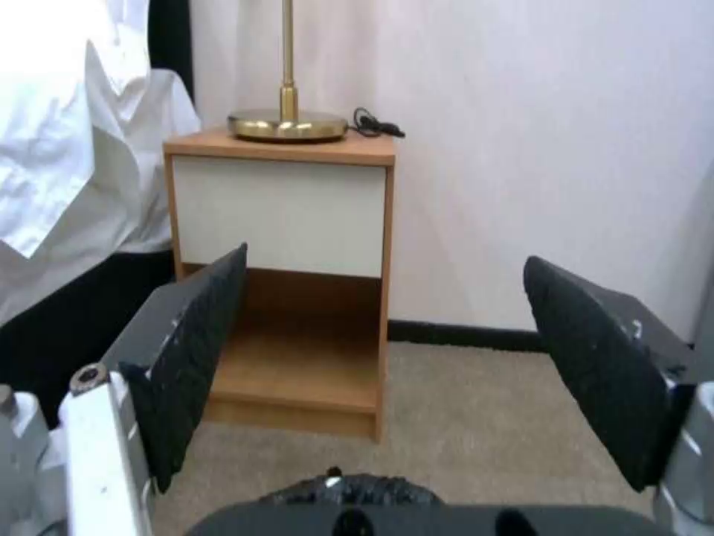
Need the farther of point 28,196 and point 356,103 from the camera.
Point 356,103 is the more distant one.
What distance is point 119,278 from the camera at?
It's about 59.7 centimetres away.
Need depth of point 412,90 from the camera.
Its depth is about 88.4 centimetres.
